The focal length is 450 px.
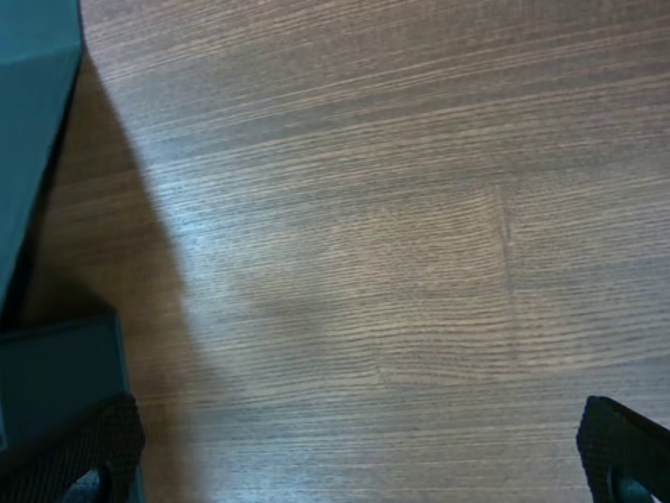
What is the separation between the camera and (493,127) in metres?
0.233

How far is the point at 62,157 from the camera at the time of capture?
29.4 centimetres

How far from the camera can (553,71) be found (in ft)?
0.737

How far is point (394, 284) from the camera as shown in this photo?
0.248m

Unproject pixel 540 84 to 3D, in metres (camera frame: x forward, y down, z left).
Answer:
(0.226, -0.086, -0.107)

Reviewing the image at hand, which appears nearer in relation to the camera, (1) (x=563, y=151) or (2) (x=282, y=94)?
(1) (x=563, y=151)

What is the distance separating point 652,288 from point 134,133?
302 millimetres

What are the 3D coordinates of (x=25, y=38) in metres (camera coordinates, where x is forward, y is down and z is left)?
(0.297, -0.135, 0.196)

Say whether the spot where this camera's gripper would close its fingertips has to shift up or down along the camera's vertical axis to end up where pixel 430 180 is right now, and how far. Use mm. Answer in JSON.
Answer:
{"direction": "up", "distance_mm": 72}

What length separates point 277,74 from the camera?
0.259 m

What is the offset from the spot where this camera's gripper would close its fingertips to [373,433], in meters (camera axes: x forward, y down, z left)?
(0.159, 0.068, -0.017)

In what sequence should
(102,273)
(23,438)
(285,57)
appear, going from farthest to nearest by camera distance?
(102,273) > (285,57) > (23,438)

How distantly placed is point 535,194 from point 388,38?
11.5cm

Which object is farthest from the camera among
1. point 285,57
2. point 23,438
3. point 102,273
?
point 102,273

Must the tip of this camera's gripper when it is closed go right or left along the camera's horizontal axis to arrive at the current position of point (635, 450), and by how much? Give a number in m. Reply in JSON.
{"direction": "right", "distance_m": 0.046}

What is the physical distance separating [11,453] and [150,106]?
0.248m

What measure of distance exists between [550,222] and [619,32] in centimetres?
10.0

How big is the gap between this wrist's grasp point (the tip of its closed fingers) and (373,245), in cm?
16.1

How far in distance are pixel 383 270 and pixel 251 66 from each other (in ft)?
0.456

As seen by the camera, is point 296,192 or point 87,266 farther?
point 87,266

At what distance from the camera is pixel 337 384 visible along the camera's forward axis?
0.258m

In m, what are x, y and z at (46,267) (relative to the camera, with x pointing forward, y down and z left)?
(0.299, 0.010, 0.184)

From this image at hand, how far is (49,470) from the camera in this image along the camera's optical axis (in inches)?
2.77

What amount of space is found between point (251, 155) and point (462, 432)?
19.4 centimetres

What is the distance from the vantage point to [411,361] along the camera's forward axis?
0.248 meters

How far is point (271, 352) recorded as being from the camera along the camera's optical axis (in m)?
0.266

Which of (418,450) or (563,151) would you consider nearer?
(563,151)
